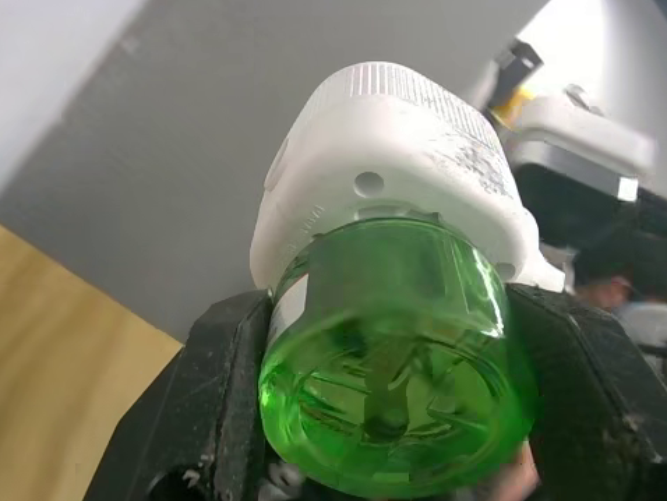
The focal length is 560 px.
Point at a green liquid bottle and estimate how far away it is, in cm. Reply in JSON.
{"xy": [396, 387], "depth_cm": 8.2}
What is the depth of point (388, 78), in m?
0.11
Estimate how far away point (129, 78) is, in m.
0.66
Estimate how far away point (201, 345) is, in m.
0.07
